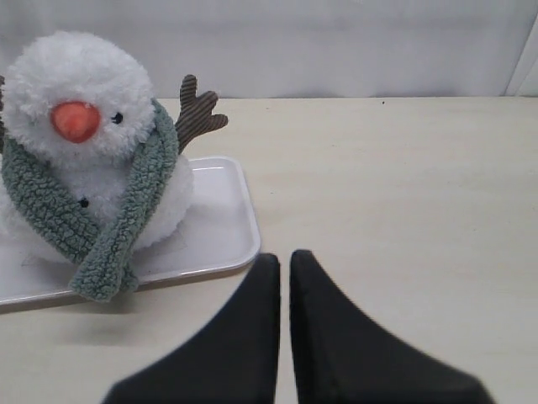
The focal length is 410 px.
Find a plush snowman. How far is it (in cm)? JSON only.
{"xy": [80, 101], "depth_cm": 28.5}
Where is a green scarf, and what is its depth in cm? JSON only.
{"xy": [127, 228], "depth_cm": 29.8}
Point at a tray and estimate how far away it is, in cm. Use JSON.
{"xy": [219, 228], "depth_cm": 42.1}
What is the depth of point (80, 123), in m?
0.279
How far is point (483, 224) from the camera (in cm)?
42.7
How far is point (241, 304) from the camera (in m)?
0.086
